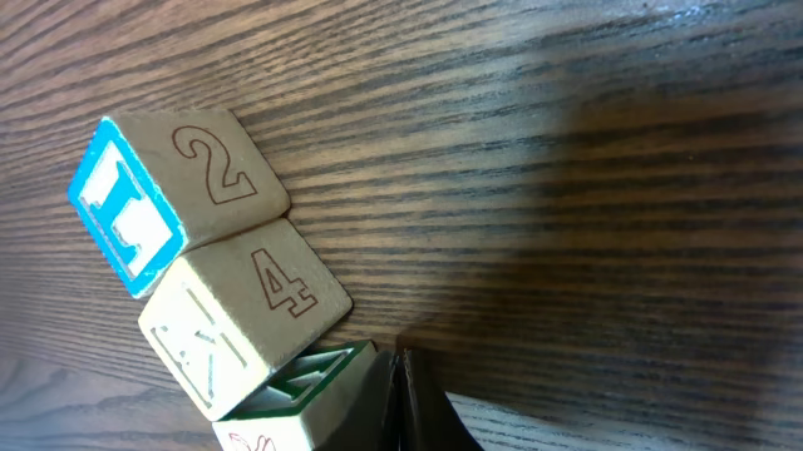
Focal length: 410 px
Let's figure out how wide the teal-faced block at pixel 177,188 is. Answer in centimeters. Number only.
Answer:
4
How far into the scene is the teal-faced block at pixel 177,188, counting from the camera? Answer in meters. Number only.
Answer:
0.08
